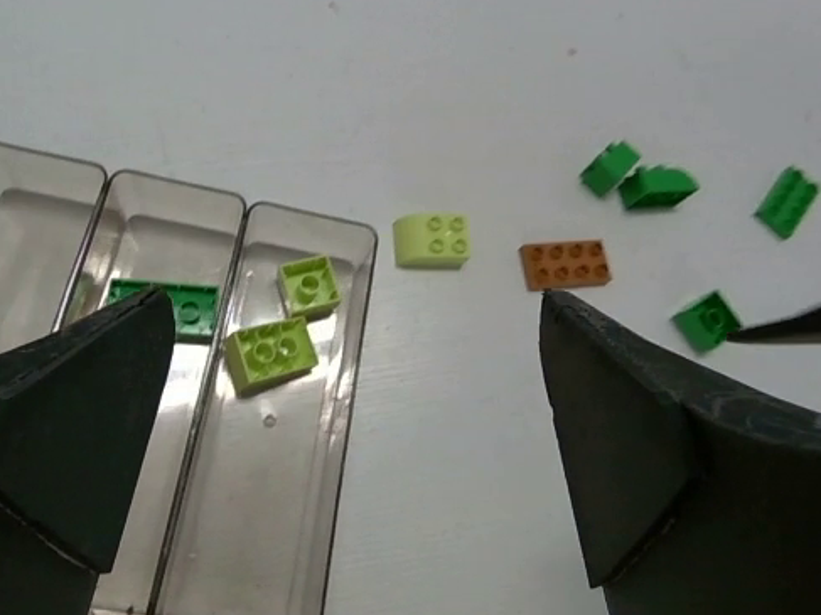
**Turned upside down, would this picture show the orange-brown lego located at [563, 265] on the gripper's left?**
yes

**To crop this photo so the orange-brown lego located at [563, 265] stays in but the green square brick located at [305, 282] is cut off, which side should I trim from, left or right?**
left

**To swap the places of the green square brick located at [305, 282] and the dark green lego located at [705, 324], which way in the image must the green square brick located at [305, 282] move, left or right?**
right

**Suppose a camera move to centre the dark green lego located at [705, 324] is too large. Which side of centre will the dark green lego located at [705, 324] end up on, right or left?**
left

